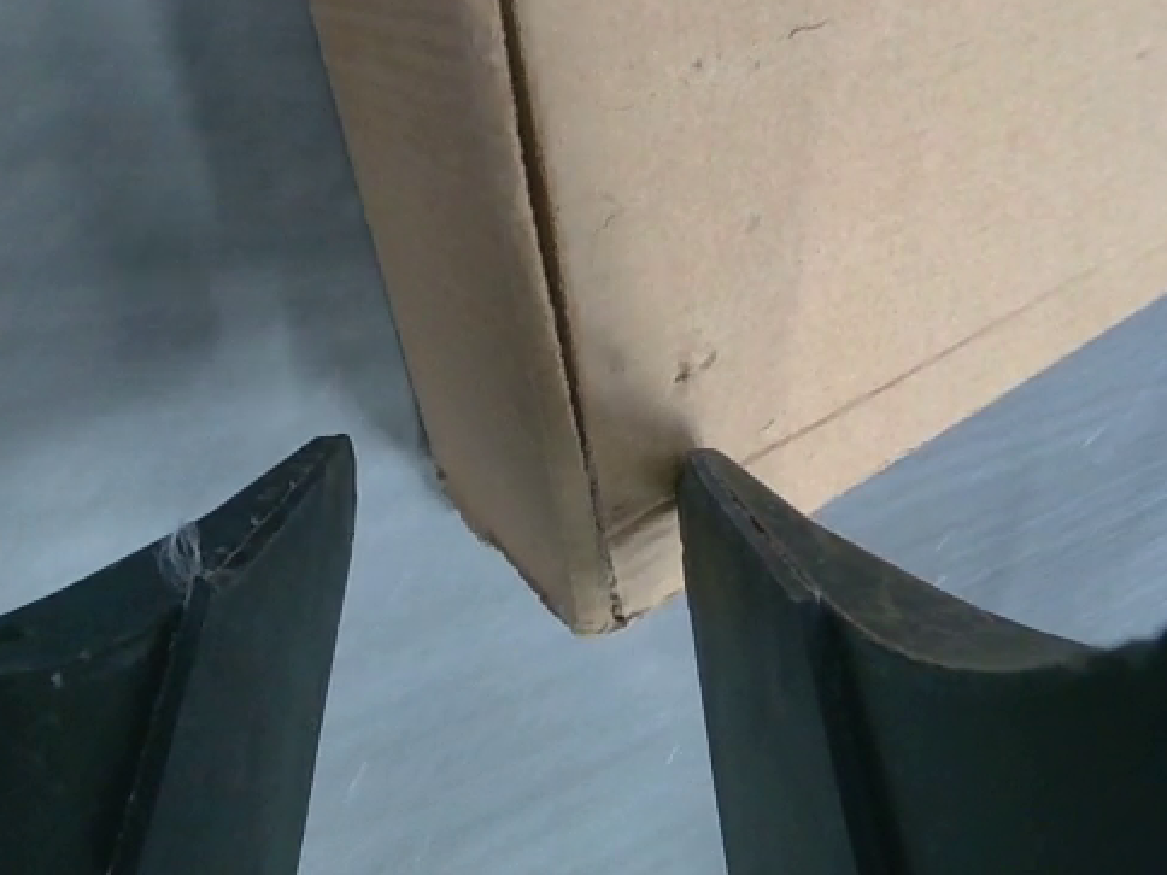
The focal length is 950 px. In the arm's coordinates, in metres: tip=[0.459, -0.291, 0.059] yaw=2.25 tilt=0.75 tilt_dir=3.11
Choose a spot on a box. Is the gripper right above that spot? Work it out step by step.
Box: at (789, 97)
Going straight down, the gripper lands at: (505, 451)
Gap right in the picture ≈ 0.038 m
Gap up in the picture ≈ 0.054 m
Picture right, in the arm's axes = (cos(yaw), sin(yaw)) = (cos(2.25), sin(2.25)) = (-0.628, 0.778)
Picture up, in the arm's axes = (-sin(yaw), cos(yaw)) = (-0.778, -0.628)
Move = gap right × picture right + gap up × picture up = 0.038 × (-0.628, 0.778) + 0.054 × (-0.778, -0.628) = (-0.066, -0.004) m
Target = tip + move = (0.459, -0.291) + (-0.066, -0.004) = (0.393, -0.295) m
Distance to move = √((-0.066)² + (-0.004)²) = 0.066 m
Lined up (within 0.02 m)? 0.066 ≥ 0.02, so no
